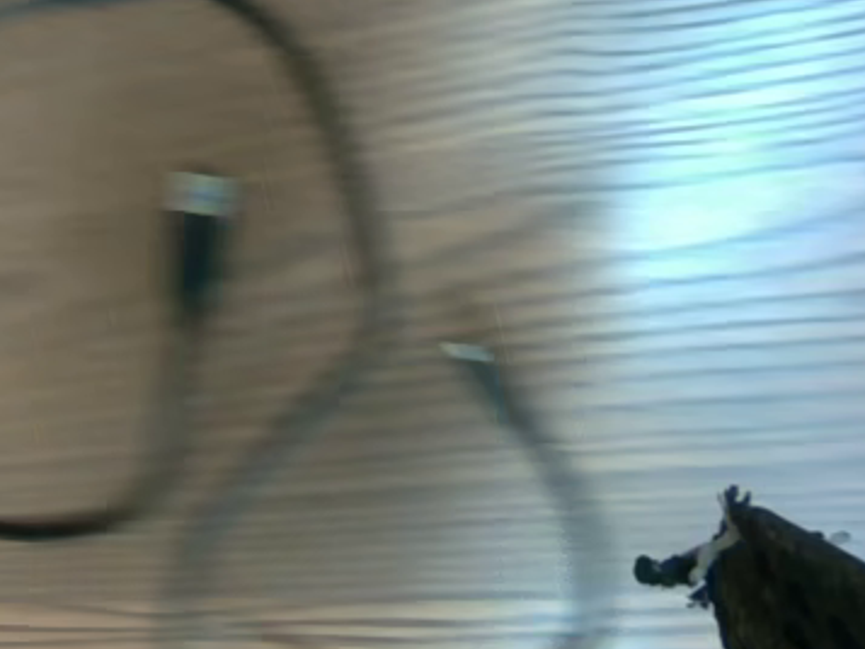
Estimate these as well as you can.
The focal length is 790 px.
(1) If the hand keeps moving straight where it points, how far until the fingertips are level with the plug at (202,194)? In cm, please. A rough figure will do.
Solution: Something like 16 centimetres.
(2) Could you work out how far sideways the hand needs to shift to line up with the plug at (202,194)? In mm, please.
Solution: Looks like 44 millimetres left.
